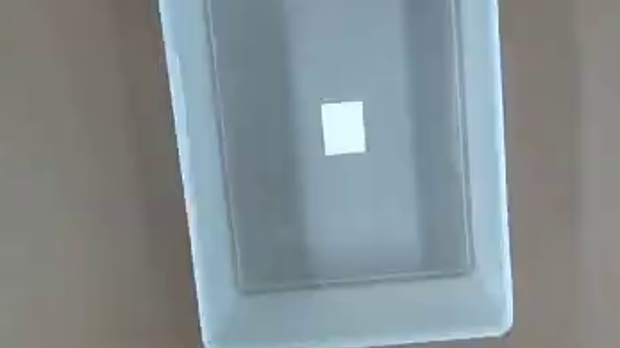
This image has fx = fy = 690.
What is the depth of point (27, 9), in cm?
59.2
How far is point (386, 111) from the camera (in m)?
0.606
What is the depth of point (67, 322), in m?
0.639
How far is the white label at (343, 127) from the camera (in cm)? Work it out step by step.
True size ~ 4.6 cm
Edge pixels: (341, 101), (345, 153)
Size in pixels = sqrt((345 - 341)**2 + (153 - 101)**2) = 52 px
Distance from the camera = focal length * true size / size in pixels = 690 * 4.6 / 52 = 61.0 cm
